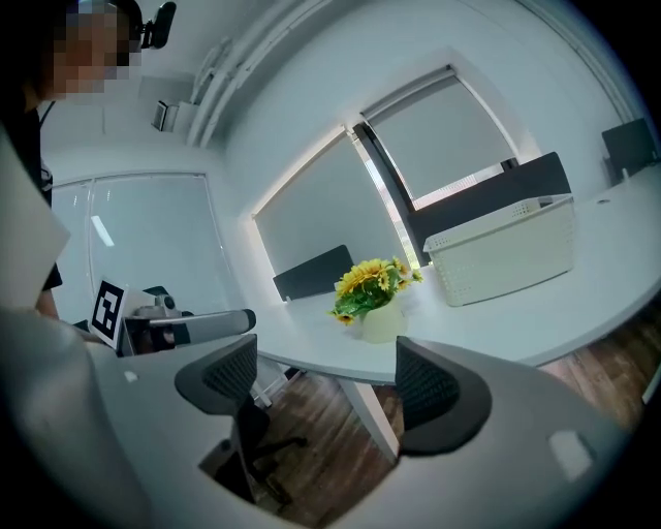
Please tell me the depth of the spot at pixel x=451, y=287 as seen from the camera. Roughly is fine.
27 cm
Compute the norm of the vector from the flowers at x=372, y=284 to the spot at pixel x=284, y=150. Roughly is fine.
118 cm
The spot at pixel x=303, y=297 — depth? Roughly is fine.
115 cm
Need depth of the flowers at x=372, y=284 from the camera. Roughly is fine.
31 cm
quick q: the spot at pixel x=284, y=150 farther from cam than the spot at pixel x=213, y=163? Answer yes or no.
No
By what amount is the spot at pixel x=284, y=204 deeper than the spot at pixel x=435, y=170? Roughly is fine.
59 cm
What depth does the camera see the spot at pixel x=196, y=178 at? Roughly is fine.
123 cm
